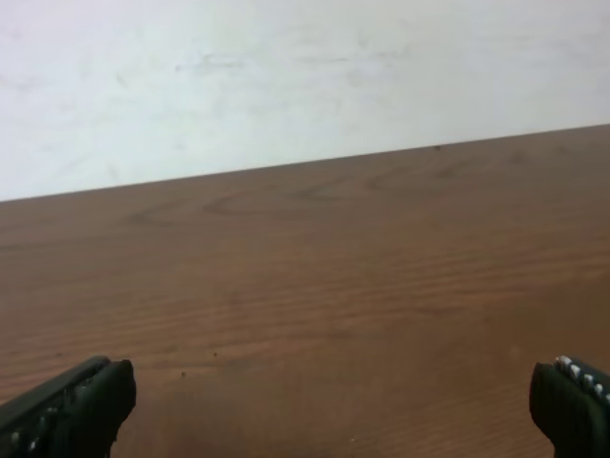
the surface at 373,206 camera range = 51.5 cm
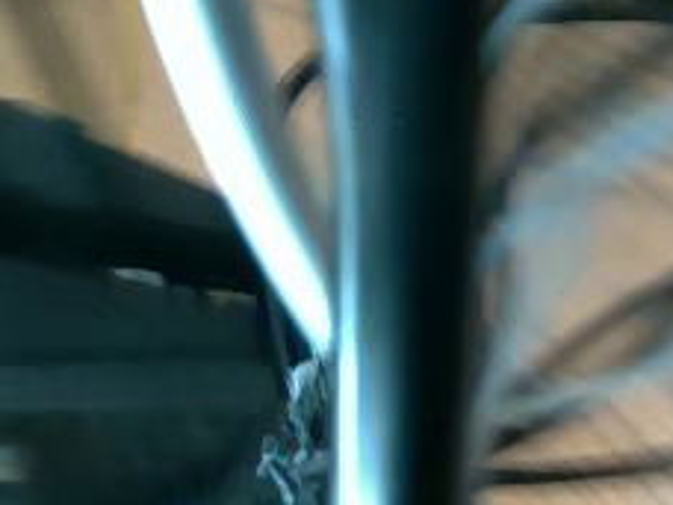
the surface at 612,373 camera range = 33.2 cm
